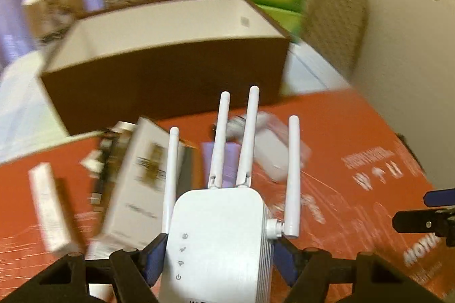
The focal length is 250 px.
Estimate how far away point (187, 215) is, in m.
0.134
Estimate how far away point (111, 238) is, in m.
0.196
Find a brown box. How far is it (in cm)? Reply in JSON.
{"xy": [163, 58], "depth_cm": 27.6}
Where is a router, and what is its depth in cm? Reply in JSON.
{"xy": [223, 233], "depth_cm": 12.3}
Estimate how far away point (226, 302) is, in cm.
10.5
